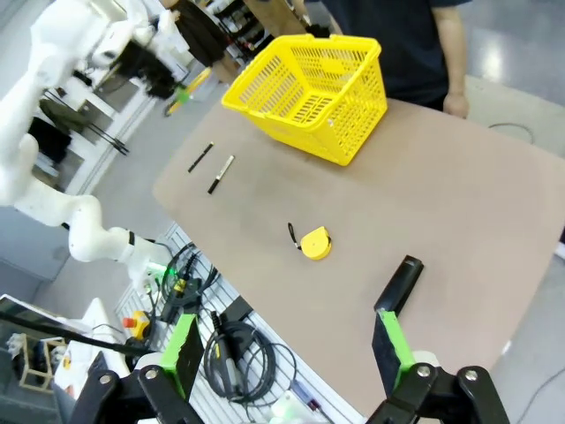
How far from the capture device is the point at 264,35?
292.4 centimetres

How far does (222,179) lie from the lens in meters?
0.935

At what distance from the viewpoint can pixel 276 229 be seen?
742 mm

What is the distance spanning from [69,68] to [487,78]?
7.011ft

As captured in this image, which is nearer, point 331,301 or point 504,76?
point 331,301

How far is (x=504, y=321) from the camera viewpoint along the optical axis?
16.06 inches

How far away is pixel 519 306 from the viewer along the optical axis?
40.3 centimetres

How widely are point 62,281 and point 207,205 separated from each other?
150.00 inches

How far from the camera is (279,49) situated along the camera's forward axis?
783mm

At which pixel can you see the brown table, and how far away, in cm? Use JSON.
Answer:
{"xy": [460, 203], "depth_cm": 53.4}

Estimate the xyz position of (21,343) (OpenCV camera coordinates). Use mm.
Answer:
(-2888, 1359, 2484)

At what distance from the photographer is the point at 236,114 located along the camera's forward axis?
42.07 inches

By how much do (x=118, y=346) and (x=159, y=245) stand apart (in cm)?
49.1

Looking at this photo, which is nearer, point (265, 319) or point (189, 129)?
point (265, 319)

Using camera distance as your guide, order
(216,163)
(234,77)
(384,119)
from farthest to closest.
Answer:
(234,77)
(216,163)
(384,119)

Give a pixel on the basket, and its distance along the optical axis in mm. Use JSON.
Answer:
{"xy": [308, 84], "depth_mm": 869}

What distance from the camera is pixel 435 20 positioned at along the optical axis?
630 mm

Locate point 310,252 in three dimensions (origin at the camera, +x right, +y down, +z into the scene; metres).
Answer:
(0.054, 0.064, 0.640)

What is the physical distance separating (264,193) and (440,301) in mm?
499
